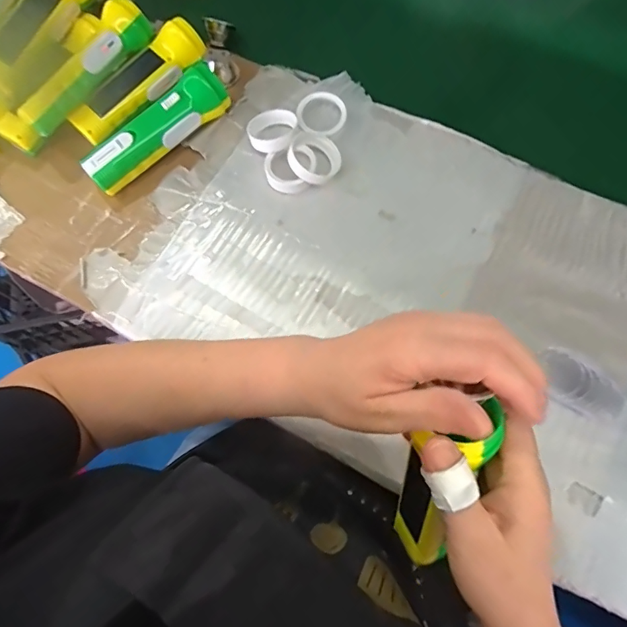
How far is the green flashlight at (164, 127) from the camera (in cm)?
47.1
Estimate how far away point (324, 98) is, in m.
0.463
